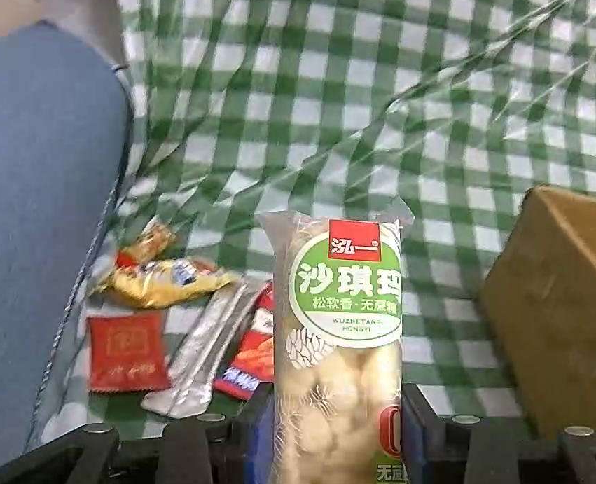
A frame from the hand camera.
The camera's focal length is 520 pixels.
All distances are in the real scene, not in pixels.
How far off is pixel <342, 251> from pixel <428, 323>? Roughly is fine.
Just about 12 inches.

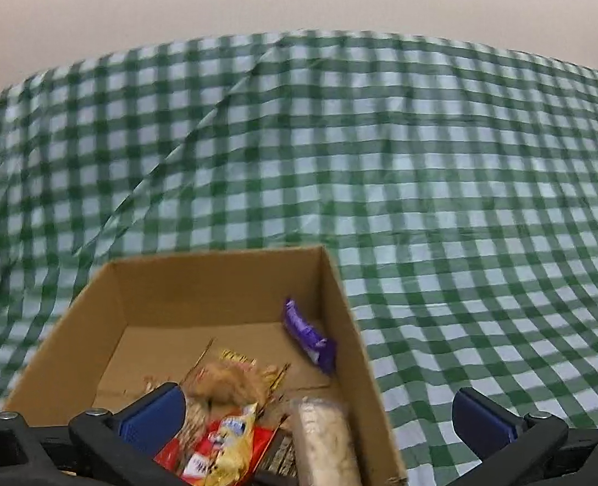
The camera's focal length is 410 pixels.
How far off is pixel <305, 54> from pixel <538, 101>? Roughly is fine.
Just about 21 inches.

